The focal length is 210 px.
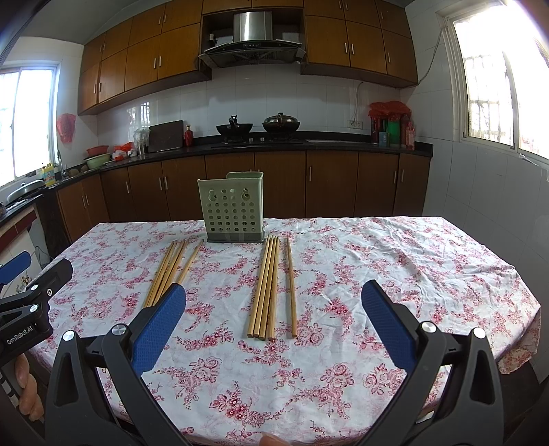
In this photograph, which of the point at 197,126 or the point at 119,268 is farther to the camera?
the point at 197,126

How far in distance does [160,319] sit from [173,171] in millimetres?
1661

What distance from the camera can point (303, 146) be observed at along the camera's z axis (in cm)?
145.1

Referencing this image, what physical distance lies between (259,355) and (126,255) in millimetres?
380

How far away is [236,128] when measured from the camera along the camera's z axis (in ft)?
5.013

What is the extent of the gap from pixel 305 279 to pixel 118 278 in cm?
35.6

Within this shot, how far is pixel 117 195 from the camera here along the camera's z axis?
1564 millimetres

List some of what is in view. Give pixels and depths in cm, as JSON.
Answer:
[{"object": "pale green perforated utensil holder", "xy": [233, 213], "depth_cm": 43.2}]

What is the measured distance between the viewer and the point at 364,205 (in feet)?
5.350

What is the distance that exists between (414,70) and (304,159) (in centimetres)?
151.4

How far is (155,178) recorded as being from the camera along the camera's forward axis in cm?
151.4

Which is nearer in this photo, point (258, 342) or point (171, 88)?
point (258, 342)

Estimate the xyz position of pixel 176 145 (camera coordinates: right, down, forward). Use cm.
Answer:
(-97.6, -77.3, 186.0)

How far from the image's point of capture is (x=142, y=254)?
1.325ft

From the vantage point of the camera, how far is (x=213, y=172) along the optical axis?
1513 mm

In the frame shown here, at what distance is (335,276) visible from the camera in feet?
1.127

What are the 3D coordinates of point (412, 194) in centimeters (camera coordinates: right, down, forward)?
(122.9, -25.4, 158.2)

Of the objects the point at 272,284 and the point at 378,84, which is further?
the point at 378,84
